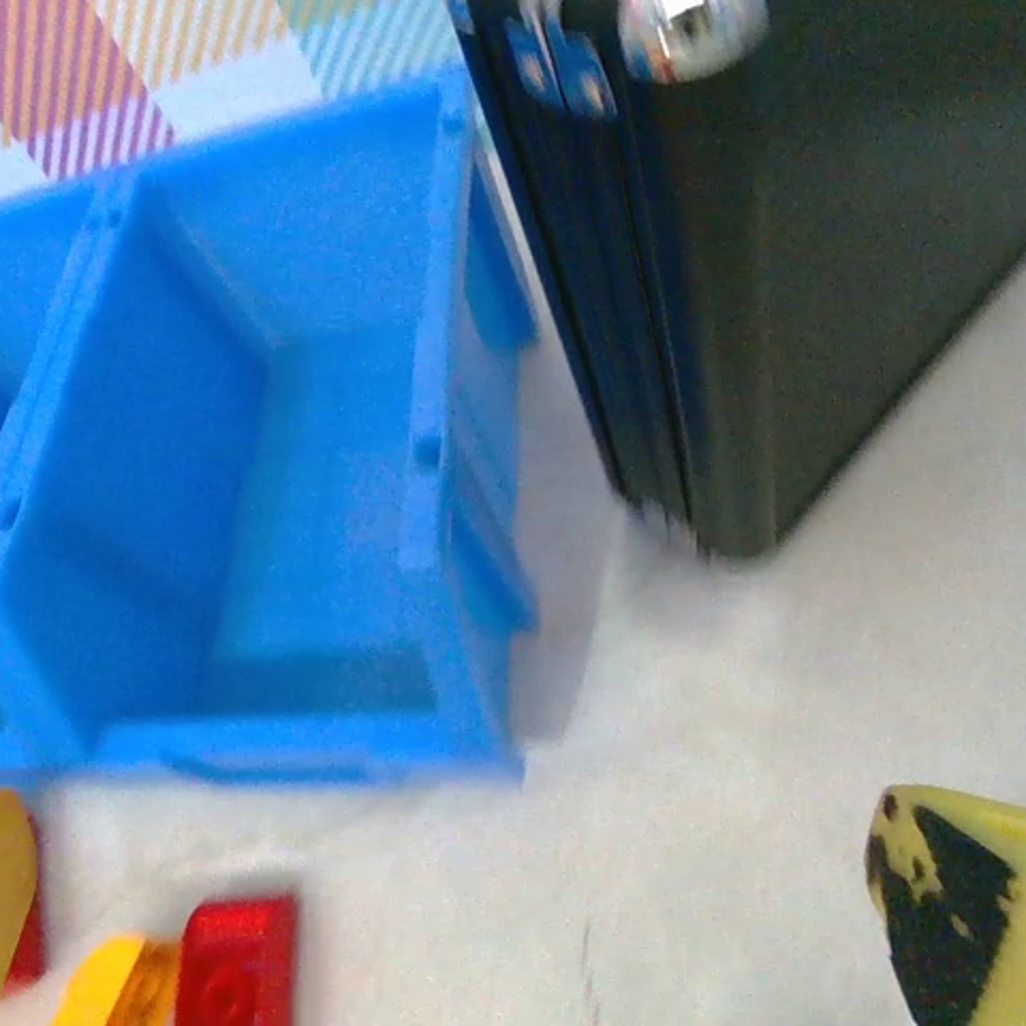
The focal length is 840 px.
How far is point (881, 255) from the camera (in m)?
0.196
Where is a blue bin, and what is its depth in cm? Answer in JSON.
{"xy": [236, 567], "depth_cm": 36.5}
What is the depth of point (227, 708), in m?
0.332
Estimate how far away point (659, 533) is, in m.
0.309
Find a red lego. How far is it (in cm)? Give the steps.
Pixel: (236, 941)
Endpoints: (180, 959), (293, 959)
Size in pixels = 293 - 180 = 113 px
Real size ≈ 3.6 cm
Distance from the camera = focal length · real size / size in pixels = 840 · 3.6 / 113 = 26.8 cm
